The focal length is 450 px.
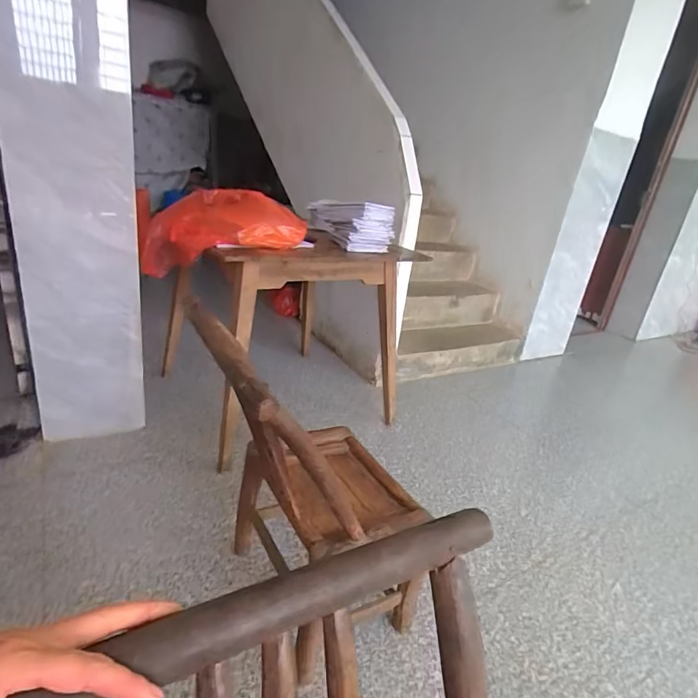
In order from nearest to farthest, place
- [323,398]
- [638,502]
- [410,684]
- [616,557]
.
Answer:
[410,684] < [616,557] < [638,502] < [323,398]

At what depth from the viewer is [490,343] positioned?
2.211 metres

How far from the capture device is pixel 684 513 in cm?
138.4

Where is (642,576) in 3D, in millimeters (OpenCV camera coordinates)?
(737, 573, 1126)

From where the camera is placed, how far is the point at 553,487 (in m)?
1.413

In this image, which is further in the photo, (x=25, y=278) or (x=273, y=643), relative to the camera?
(x=25, y=278)

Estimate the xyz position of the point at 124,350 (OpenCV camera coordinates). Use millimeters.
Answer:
(-634, 5, 1266)

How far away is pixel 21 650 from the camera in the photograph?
0.229m

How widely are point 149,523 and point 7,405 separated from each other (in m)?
0.785

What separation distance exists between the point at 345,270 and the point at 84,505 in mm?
919

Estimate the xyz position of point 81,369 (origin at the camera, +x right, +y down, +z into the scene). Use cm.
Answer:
(-72.9, 5.5, 121.9)

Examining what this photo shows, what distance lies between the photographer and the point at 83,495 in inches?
44.54

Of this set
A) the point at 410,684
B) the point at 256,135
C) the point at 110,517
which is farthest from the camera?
the point at 256,135

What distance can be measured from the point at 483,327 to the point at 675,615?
149.7 centimetres

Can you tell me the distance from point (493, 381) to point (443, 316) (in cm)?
41.1

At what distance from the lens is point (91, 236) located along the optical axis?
3.708 feet

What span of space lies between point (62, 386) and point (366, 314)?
3.906 feet

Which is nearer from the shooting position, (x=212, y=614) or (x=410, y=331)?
(x=212, y=614)

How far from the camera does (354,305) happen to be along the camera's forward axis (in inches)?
79.40

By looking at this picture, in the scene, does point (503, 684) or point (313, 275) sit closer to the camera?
point (503, 684)

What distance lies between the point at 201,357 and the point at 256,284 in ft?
3.021

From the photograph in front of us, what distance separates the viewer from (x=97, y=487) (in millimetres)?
1158

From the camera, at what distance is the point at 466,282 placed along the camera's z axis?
8.021ft
